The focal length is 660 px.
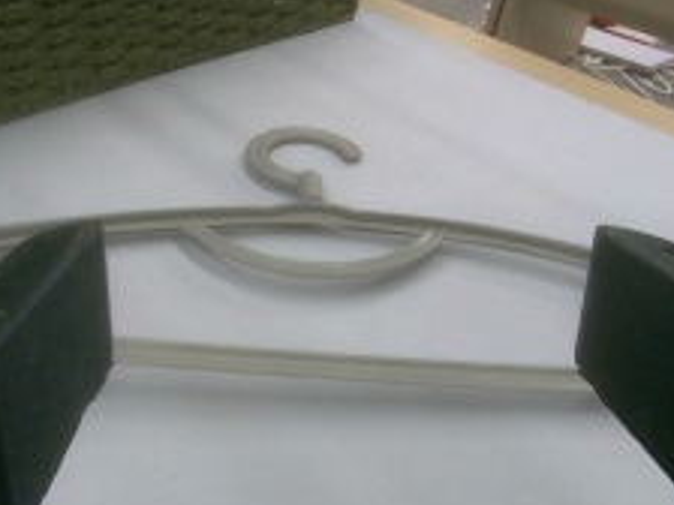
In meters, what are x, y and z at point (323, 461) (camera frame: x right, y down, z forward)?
(-0.005, 0.069, 0.221)

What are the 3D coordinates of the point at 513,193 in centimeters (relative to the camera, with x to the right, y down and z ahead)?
(9.4, -3.2, 36.0)

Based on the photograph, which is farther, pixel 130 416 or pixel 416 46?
pixel 416 46

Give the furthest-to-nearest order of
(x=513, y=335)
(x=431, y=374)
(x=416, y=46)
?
(x=416, y=46)
(x=513, y=335)
(x=431, y=374)

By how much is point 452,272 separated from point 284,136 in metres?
0.129

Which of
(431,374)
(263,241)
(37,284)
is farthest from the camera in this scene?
(263,241)

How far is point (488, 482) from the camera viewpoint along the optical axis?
0.224m

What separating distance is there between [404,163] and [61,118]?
0.197m

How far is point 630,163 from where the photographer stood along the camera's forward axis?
40.1 centimetres

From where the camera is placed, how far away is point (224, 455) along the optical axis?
0.217 metres

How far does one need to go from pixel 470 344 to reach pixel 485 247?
65 millimetres

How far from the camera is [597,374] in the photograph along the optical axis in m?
0.101

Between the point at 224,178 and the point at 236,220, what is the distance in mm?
41

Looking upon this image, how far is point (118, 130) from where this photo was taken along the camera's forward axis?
35.7 cm

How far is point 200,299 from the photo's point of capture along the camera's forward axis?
269mm

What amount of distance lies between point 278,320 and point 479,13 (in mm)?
1676

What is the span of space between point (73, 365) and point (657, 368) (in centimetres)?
7.5

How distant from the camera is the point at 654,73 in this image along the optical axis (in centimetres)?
185.1

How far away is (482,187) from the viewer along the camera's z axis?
361 millimetres

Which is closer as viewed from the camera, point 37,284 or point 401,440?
point 37,284

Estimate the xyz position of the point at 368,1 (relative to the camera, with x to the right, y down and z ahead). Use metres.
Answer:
(0.027, -0.221, 0.565)

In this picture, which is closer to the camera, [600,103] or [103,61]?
[103,61]

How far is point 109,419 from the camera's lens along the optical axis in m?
0.220
